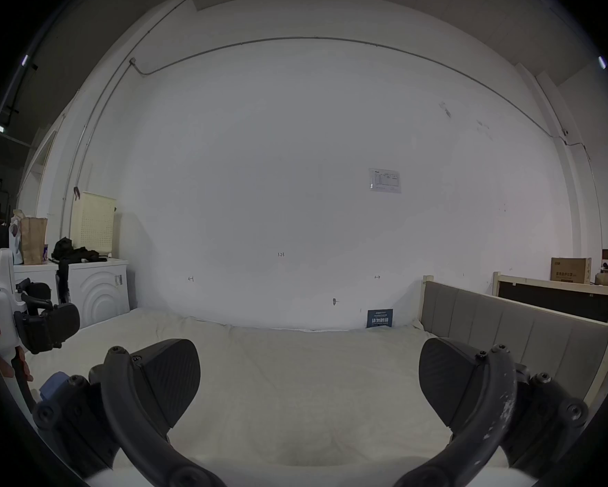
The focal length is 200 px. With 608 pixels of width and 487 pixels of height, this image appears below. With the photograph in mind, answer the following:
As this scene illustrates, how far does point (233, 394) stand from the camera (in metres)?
0.49

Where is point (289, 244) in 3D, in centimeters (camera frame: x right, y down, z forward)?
(-9.3, 0.3, 120.3)

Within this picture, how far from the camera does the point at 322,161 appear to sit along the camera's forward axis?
4.003ft

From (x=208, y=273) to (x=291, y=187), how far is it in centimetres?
79.3

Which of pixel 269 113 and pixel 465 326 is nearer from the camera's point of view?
pixel 465 326

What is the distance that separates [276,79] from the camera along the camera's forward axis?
49.49 inches

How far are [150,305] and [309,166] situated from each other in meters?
1.62

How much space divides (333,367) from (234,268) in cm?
83.9

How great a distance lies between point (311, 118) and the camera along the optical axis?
1.24 m

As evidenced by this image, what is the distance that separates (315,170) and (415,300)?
111.3cm

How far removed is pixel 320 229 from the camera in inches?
47.31

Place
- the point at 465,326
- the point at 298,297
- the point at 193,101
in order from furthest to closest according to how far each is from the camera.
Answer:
the point at 193,101, the point at 298,297, the point at 465,326

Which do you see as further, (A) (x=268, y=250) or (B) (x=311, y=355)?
(A) (x=268, y=250)

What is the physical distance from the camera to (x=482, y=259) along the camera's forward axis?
45.20 inches

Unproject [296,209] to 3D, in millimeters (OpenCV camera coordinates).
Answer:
(-47, -210, 1211)

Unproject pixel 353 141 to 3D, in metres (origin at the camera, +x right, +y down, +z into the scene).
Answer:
(0.343, -0.716, 1.220)

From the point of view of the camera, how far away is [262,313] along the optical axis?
1.18m

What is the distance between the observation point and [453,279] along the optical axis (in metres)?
1.16

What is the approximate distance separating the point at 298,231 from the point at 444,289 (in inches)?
36.34

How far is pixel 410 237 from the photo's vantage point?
3.879 ft

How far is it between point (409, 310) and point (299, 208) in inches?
39.64

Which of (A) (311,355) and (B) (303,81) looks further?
(B) (303,81)

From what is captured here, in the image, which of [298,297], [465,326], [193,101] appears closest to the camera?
[465,326]
